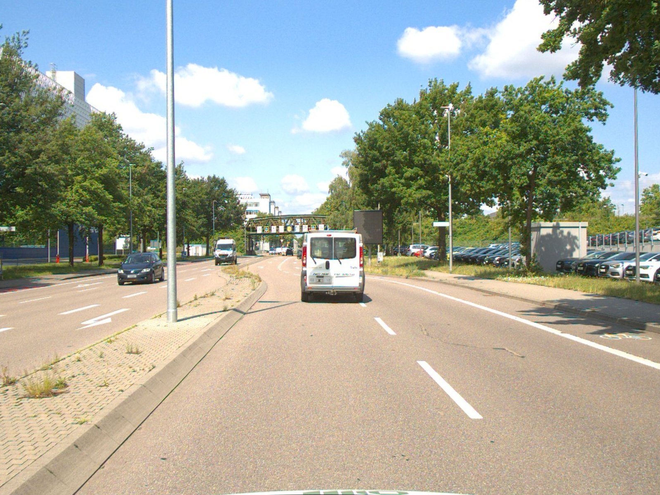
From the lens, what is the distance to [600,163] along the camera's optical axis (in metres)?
28.6

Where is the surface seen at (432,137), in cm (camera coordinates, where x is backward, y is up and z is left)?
(-4743, 747, -731)

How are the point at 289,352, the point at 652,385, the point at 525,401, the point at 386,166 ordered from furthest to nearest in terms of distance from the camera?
the point at 386,166 → the point at 289,352 → the point at 652,385 → the point at 525,401

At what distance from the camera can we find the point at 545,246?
36.6 m

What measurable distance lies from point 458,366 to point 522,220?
2463cm

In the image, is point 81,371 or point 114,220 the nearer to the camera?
point 81,371

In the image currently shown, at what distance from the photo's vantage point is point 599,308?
55.6 ft

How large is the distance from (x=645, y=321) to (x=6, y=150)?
42629mm

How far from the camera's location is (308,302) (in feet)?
63.6

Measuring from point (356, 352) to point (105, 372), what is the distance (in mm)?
3969

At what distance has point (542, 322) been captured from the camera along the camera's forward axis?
14635 mm

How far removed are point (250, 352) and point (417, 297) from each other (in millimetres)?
12860

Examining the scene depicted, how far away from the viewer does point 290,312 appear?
1626 centimetres

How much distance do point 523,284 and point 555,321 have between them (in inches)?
498

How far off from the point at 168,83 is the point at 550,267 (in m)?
28.9

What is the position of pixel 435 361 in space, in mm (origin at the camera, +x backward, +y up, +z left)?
(-9406, -1525, -1489)

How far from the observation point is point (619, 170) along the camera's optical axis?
28.5 meters

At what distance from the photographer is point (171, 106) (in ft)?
40.1

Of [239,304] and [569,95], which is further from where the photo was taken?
[569,95]

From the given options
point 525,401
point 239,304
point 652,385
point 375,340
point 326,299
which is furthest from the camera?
point 326,299

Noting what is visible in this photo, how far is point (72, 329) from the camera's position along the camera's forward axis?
1364 cm

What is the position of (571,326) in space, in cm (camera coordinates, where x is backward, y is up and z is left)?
(-1411, -159, -509)
